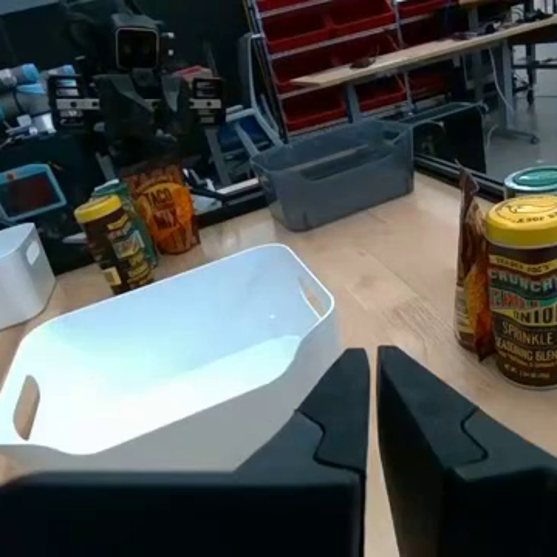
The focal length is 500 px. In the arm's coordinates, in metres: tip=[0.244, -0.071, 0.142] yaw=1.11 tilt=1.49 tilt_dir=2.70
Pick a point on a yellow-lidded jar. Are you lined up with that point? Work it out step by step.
Yellow-lidded jar: at (533, 225)
Where the gripper would land if lowered straight down: below the picture
Gap right in the picture ~ 0.089 m
Gap up in the picture ~ 0.156 m
Picture right, in the arm's axes = (cos(yaw), sin(yaw)) = (cos(1.11), sin(1.11)) = (0.445, 0.896)
Picture up, in the arm's axes = (-sin(yaw), cos(yaw)) = (-0.896, 0.445)
Move = gap right * picture right + gap up * picture up = 0.089 * (0.445, 0.896) + 0.156 * (-0.896, 0.445) = (-0.100, 0.149) m
Target = tip + move = (0.244, -0.071) + (-0.100, 0.149) = (0.144, 0.078) m
Distance to move = sqrt((-0.100)**2 + 0.149**2) = 0.179 m
Lined up (within 0.02 m)? 0.179 >= 0.02, so no
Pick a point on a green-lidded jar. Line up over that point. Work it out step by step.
Green-lidded jar: at (540, 180)
Where the gripper would land if lowered straight down: below the picture
Gap right in the picture ~ 0.117 m
Gap up in the picture ~ 0.218 m
Picture right, in the arm's axes = (cos(yaw), sin(yaw)) = (cos(1.11), sin(1.11)) = (0.445, 0.896)
Picture up, in the arm's axes = (-sin(yaw), cos(yaw)) = (-0.896, 0.445)
Move = gap right * picture right + gap up * picture up = 0.117 * (0.445, 0.896) + 0.218 * (-0.896, 0.445) = (-0.143, 0.202) m
Target = tip + move = (0.244, -0.071) + (-0.143, 0.202) = (0.101, 0.131) m
Distance to move = sqrt((-0.143)**2 + 0.202**2) = 0.247 m
Already lined up (within 0.02 m)? 0.247 >= 0.02, so no
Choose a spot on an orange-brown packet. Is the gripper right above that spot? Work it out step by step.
Orange-brown packet: at (471, 314)
Where the gripper would land if lowered straight down: below the picture
Gap right in the picture ~ 0.059 m
Gap up in the picture ~ 0.194 m
Picture right, in the arm's axes = (cos(yaw), sin(yaw)) = (cos(1.11), sin(1.11)) = (0.445, 0.896)
Picture up, in the arm's axes = (-sin(yaw), cos(yaw)) = (-0.896, 0.445)
Move = gap right * picture right + gap up * picture up = 0.059 * (0.445, 0.896) + 0.194 * (-0.896, 0.445) = (-0.148, 0.139) m
Target = tip + move = (0.244, -0.071) + (-0.148, 0.139) = (0.096, 0.068) m
Distance to move = sqrt((-0.148)**2 + 0.139**2) = 0.203 m
Lined up (within 0.02 m)? 0.203 >= 0.02, so no
